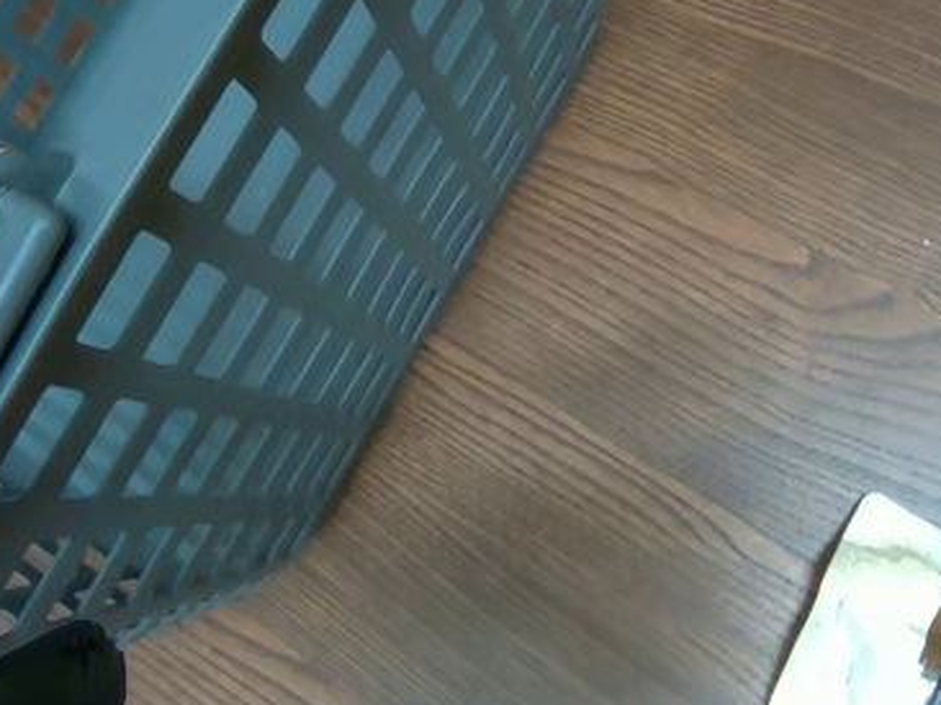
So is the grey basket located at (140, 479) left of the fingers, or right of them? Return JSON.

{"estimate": "left"}

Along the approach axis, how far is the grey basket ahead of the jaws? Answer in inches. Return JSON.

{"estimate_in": 4.3}

